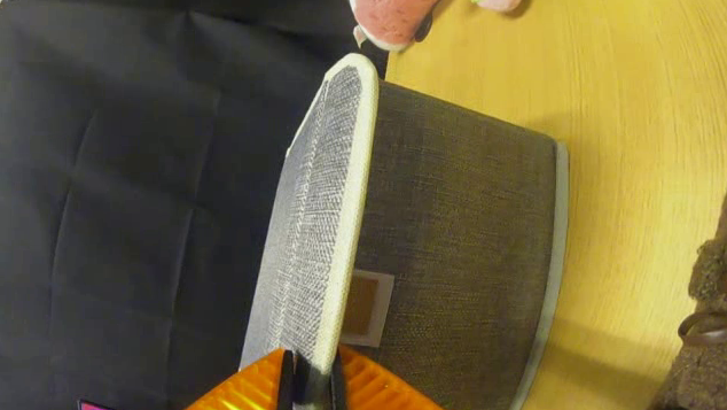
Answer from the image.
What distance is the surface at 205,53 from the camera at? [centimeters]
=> 87.4 cm
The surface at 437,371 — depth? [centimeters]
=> 18.2 cm
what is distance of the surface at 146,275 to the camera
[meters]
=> 0.812 m
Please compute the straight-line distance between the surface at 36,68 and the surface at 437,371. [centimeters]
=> 121.3 cm
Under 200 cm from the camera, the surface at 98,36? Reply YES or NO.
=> YES
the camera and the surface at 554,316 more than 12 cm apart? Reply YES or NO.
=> YES
